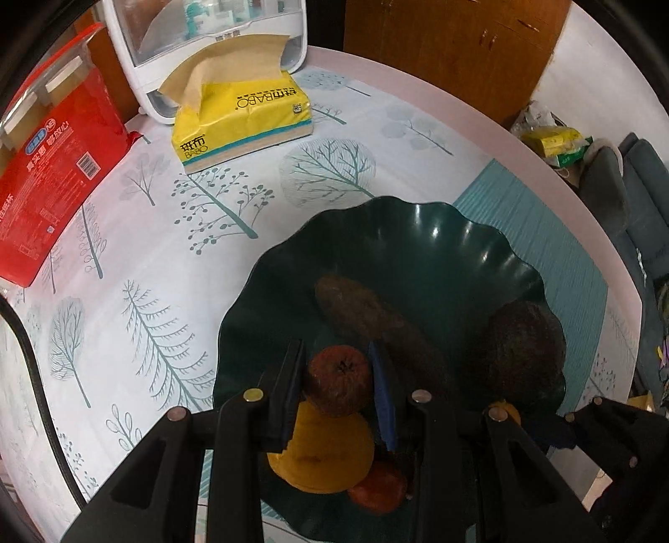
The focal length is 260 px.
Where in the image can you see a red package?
[54, 175]

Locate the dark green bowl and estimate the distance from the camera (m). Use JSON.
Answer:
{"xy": [439, 233], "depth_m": 0.170}

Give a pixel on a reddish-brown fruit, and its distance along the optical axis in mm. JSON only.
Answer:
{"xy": [339, 386], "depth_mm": 97}

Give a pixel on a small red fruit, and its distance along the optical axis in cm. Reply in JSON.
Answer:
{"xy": [378, 487], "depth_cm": 10.2}

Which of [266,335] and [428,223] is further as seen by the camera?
[428,223]

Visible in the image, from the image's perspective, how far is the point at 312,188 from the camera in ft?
0.672

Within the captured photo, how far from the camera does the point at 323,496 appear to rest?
0.110 metres

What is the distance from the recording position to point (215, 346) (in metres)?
0.157

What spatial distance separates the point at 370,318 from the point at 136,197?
0.870 feet

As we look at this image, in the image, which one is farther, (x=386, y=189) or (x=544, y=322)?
(x=386, y=189)

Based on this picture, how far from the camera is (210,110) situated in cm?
17.1

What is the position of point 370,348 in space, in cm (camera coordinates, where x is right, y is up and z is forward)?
(1.7, -3.0, 11.3)

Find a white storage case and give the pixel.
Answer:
(208, 37)

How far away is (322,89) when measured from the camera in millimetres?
274

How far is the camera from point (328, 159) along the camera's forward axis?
218mm

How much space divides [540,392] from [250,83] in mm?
331

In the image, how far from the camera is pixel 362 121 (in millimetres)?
244

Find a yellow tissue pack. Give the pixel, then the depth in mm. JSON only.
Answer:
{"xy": [242, 116], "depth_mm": 181}

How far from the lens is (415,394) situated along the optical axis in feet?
0.258

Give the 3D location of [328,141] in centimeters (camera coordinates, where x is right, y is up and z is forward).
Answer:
(-0.5, 14.1, 22.9)

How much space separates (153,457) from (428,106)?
1.329 ft

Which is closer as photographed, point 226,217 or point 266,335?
point 266,335

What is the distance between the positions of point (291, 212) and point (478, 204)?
0.562ft
